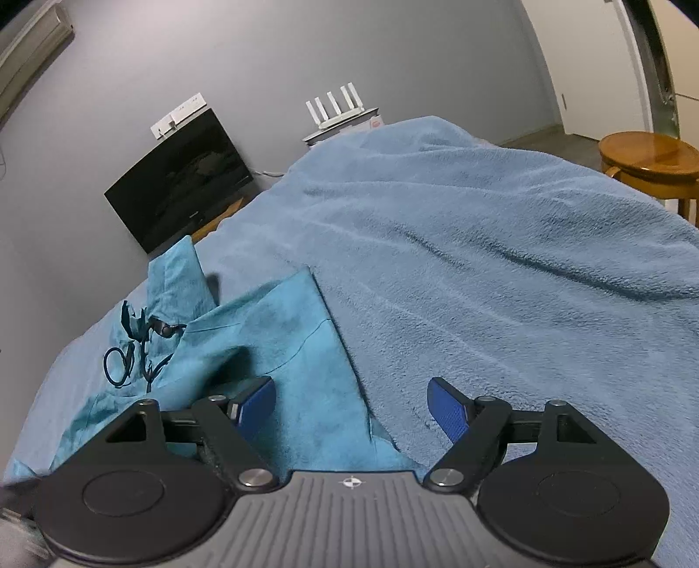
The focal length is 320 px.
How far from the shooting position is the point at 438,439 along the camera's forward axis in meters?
0.22

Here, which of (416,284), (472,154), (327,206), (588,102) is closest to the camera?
(416,284)

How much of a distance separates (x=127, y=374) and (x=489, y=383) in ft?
1.87

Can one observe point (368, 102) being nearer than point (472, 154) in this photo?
No

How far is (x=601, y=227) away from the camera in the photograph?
0.765 feet

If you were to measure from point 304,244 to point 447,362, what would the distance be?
0.36 m

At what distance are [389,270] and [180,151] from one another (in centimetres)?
165.0

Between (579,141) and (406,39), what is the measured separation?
1426 mm

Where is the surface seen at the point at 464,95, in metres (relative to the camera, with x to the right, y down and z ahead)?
(0.771, -1.376, 1.791)

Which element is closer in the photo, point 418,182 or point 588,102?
point 418,182

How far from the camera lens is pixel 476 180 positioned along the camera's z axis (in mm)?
423

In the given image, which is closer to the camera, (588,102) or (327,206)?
(327,206)

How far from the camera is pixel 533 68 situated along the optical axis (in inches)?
68.09

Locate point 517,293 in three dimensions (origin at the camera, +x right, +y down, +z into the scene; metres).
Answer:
(0.160, -0.007, 0.283)

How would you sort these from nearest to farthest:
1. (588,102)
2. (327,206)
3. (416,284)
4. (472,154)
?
1. (416,284)
2. (472,154)
3. (327,206)
4. (588,102)

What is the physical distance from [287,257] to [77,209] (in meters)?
2.12

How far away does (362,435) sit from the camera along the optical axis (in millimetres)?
242

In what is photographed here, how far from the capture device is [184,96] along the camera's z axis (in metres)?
1.49

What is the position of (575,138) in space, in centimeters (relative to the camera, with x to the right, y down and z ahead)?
(170.2, -122.1, 181.1)

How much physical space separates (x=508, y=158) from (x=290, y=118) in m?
1.67

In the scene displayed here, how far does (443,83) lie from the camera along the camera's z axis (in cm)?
173.2

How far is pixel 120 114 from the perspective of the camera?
4.637 ft

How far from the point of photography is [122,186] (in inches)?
57.55
